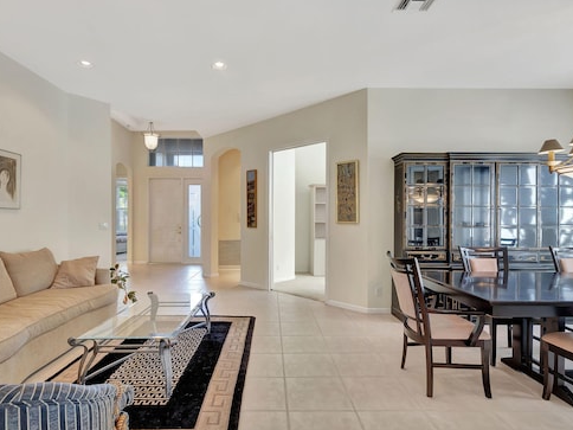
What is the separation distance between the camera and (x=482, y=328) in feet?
8.20

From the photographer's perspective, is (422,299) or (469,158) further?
(469,158)

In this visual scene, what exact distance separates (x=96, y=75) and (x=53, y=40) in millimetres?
801

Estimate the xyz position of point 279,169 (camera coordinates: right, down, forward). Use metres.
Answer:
(-0.14, -0.90, 7.01)

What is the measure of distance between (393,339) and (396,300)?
3.06ft

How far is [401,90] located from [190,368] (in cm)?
429

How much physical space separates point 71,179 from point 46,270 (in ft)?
5.10

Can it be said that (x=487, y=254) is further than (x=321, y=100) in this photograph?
No

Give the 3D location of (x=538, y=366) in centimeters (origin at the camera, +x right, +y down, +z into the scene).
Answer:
(224, 136, 311)

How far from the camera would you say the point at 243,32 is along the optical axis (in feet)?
11.0

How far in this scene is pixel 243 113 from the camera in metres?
5.92

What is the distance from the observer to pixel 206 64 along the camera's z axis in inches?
159

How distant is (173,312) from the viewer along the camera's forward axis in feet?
11.2

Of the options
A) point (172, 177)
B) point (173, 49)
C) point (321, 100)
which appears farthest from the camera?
point (172, 177)

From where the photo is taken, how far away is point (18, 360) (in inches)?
95.9

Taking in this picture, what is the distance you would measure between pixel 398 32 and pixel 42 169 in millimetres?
4445

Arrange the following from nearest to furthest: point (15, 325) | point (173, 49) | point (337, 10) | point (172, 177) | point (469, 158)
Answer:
point (15, 325)
point (337, 10)
point (173, 49)
point (469, 158)
point (172, 177)

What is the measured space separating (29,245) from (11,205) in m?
0.55

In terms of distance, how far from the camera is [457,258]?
438 centimetres

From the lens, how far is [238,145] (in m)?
6.87

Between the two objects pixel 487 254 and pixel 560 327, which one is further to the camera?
pixel 487 254

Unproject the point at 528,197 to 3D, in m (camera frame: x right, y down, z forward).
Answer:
(3.04, -0.22, 4.46)

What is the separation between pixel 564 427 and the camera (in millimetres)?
2180
